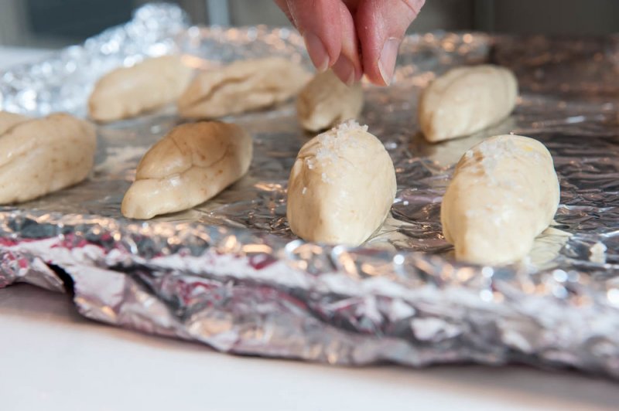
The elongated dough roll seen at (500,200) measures 4.0cm across.
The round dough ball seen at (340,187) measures 3.2cm across.
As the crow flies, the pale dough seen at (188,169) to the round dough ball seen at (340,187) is 6.9cm.
